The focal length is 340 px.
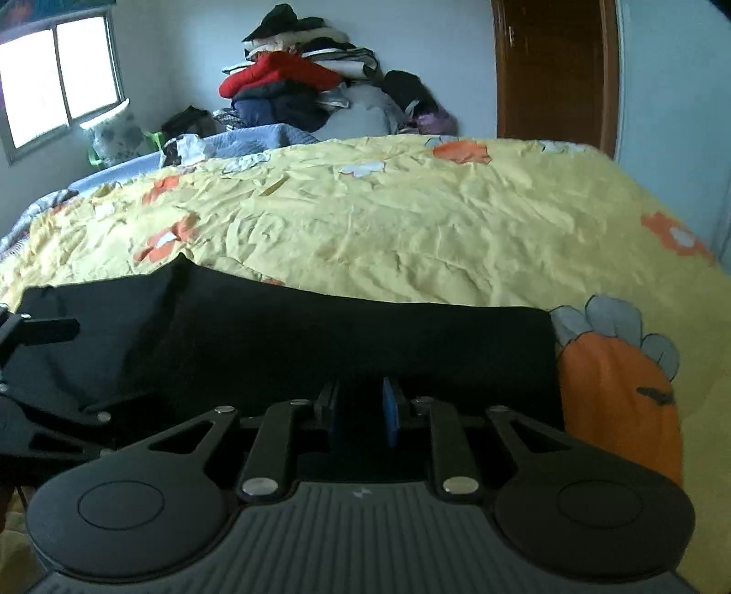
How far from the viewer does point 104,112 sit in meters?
1.611

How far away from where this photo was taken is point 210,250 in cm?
31.4

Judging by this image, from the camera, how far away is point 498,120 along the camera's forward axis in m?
1.857

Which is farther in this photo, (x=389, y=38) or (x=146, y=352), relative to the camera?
(x=389, y=38)

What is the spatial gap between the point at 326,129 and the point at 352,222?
1588 millimetres

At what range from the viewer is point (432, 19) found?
60.69 inches

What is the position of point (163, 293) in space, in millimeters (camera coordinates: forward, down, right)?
(236, -12, -158)

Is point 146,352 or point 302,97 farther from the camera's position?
point 302,97

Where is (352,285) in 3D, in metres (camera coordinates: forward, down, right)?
(0.233, -0.015, -0.007)

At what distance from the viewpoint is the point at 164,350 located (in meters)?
0.200

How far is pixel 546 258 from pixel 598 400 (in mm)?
128

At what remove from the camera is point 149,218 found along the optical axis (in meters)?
0.442

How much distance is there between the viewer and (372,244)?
0.273 metres

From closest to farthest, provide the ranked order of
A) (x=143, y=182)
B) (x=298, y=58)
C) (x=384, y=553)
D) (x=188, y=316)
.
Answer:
(x=384, y=553) → (x=188, y=316) → (x=143, y=182) → (x=298, y=58)

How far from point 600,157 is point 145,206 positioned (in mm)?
779

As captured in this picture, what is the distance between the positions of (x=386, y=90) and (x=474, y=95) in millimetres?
574

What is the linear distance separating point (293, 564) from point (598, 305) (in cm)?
21.6

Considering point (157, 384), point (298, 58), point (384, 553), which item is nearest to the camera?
point (384, 553)

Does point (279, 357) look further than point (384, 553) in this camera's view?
Yes

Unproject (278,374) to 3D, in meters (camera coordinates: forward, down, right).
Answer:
(0.169, 0.034, -0.043)

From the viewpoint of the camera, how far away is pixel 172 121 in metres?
2.148

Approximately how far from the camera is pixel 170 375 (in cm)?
18.5

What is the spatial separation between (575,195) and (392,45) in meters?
2.126
